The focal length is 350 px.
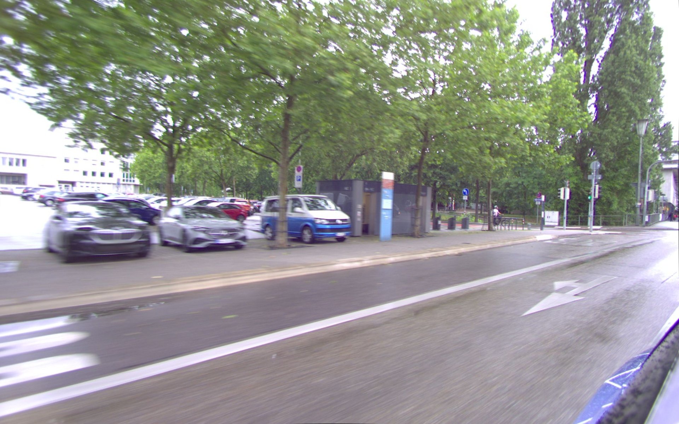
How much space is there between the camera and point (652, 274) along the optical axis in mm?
8436

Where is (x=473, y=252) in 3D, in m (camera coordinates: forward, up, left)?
(12.28, -1.50, -4.83)

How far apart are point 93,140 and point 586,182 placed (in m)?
39.6

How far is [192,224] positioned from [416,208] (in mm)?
10700

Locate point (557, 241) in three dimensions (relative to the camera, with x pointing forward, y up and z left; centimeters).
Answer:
(1621, -148, -1028)

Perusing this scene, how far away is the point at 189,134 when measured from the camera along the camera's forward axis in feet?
84.4

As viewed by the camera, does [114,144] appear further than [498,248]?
Yes

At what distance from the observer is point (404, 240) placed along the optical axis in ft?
48.0

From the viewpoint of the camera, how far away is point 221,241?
10.5m

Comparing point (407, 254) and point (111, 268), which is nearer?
point (111, 268)

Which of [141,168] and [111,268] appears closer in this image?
[111,268]

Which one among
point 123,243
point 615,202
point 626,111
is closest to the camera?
point 123,243

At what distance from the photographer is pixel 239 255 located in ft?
31.3

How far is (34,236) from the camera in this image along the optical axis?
13558mm

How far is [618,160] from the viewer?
3295 centimetres

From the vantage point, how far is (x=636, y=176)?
3231 cm

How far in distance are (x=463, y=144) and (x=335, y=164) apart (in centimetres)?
1859

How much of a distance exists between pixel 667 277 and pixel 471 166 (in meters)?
12.6

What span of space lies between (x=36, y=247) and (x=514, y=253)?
16.0 meters

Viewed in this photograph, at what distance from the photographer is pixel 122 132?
16450 millimetres

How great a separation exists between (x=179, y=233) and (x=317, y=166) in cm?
2500

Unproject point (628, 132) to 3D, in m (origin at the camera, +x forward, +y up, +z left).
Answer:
(31.64, 6.53, -26.51)

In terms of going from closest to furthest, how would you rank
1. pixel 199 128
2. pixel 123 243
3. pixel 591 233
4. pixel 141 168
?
1. pixel 123 243
2. pixel 591 233
3. pixel 199 128
4. pixel 141 168
